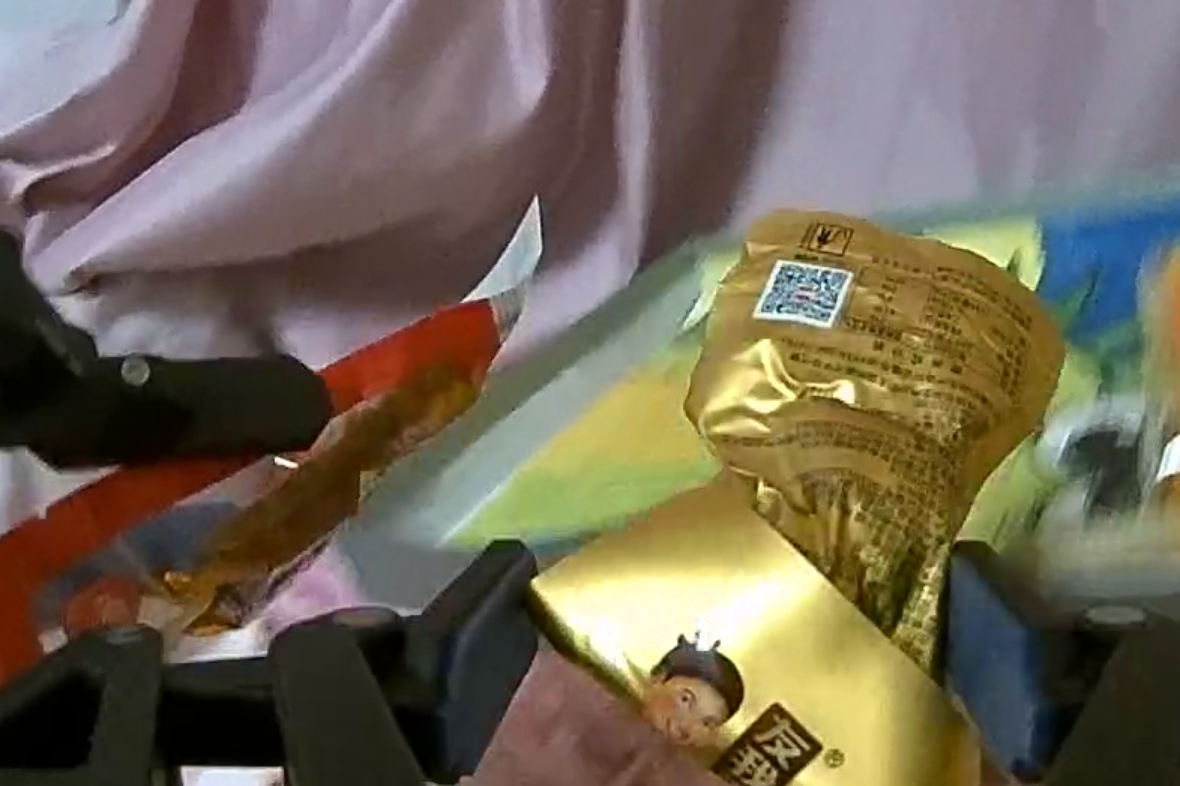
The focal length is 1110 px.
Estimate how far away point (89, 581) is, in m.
0.151
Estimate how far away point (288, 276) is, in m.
0.537
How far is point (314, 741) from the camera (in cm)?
7.3
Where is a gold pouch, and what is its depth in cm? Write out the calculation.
Location: (692, 609)
Opposite edges: (701, 763), (839, 592)
Apparent size = √((839 - 701)² + (763 - 592)²) = 220 px
Actual size ≈ 2.5 cm
Depth = focal length · actual size / apparent size = 1110 · 2.5 / 220 = 12.6 cm
